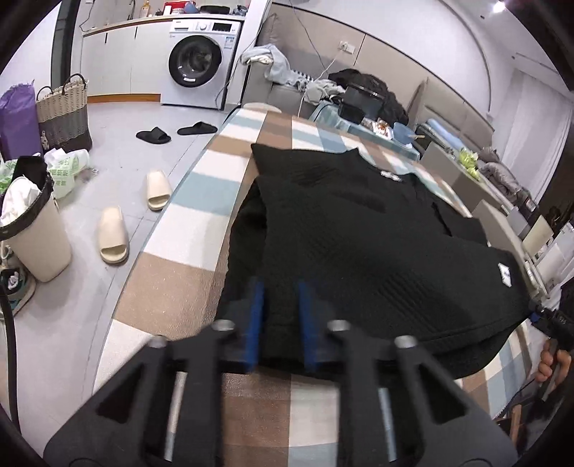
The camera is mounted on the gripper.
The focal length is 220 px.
depth of the point at (163,240)
[A] 0.49 m
[B] 0.31 m
[C] 0.13 m
[D] 0.20 m
=> D
How far back from the lens is the point at (293,313)?
[A] 0.81 m
[B] 0.43 m
[C] 0.12 m
[D] 0.23 m
=> C
Tell me the distance from the viewpoint to the point at (438,207).
[A] 0.39 m
[B] 0.20 m
=> A
Looking at this photo, would you say the point at (410,77) is nearer to the camera than the point at (222,86)?
[A] Yes
[B] No
=> B
What's the distance to the point at (177,123) from the camera position?
[A] 2.59 m
[B] 1.54 m
=> B
What depth would a depth sensor at the camera report for the point at (139,92)?
[A] 1.70 m
[B] 0.89 m
=> A
